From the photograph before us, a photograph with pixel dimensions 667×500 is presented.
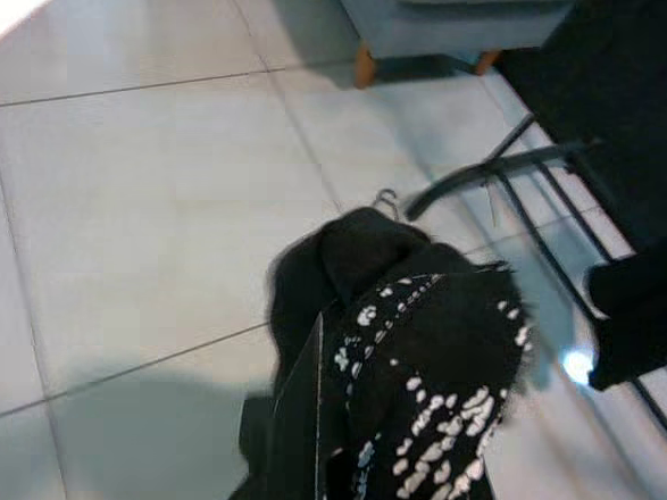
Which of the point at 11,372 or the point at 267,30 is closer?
the point at 11,372

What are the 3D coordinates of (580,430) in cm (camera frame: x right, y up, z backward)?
(47.1, -34.5, -88.7)

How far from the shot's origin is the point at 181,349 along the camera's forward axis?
2.443 ft

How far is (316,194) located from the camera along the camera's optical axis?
0.941 meters

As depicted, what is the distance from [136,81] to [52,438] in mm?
677

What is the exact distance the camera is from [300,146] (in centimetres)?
98.5

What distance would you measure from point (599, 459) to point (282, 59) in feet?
3.491

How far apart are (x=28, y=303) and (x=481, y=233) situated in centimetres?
86.1

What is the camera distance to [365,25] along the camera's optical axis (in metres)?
1.004

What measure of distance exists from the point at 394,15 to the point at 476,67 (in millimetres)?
438

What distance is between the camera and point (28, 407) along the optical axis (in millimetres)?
654

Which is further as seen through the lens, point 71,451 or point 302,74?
point 302,74

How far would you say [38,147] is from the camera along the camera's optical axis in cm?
82.6

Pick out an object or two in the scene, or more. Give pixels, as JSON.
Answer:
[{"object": "black garment", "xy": [414, 392]}]

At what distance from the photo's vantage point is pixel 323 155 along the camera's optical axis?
993 mm

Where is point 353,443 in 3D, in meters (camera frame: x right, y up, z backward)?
(0.004, -0.034, -0.080)

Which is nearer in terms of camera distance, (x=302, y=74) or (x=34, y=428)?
(x=34, y=428)

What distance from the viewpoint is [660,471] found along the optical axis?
0.910m
